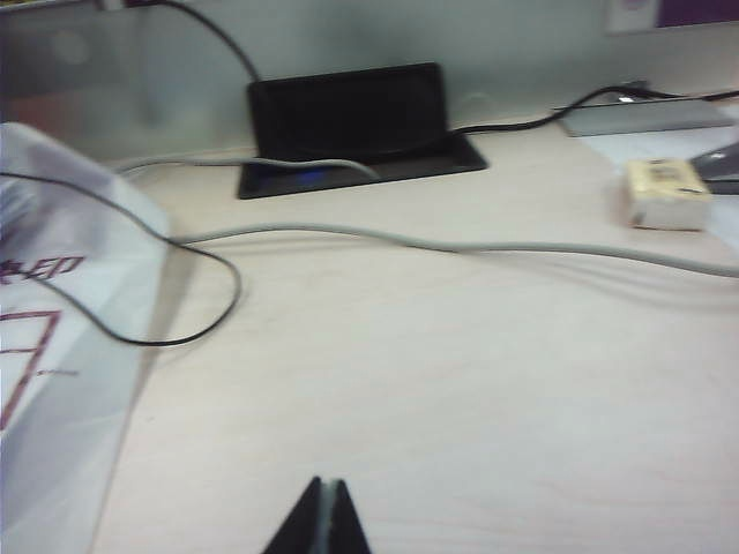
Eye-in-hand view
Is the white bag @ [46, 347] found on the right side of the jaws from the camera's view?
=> No.
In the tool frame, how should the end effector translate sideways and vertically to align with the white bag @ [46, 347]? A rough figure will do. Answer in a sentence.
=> Aligning the claw with the white bag @ [46, 347] in the end effector's frame takes 19 centimetres to the left and 11 centimetres down.
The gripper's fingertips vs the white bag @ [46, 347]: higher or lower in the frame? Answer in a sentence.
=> In the frame, the gripper's fingertips appear lower than the white bag @ [46, 347].
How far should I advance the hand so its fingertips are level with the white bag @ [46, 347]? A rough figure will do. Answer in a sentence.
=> The gripper's remaining advance to be level with the white bag @ [46, 347] is 19 centimetres.
